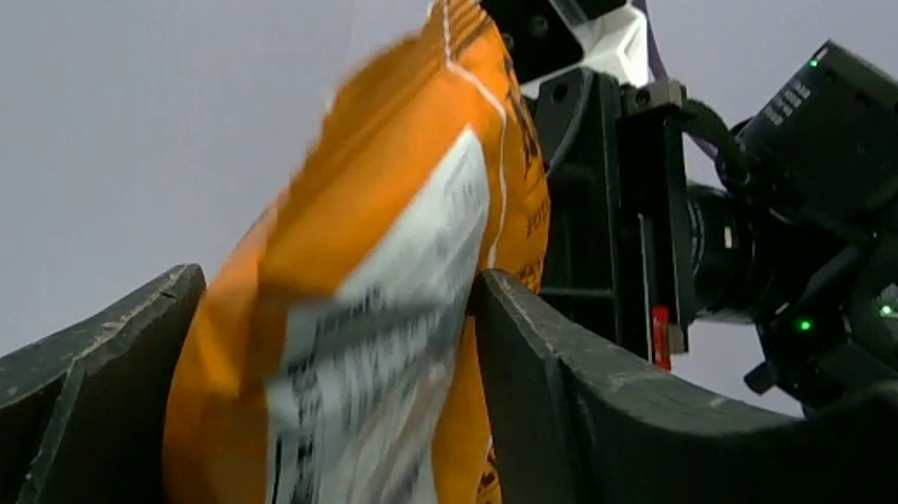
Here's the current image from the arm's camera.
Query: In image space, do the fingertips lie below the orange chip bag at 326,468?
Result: No.
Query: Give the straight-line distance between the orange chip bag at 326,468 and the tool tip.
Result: Around 1.8 inches.
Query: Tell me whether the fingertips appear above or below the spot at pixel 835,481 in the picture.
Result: Above.
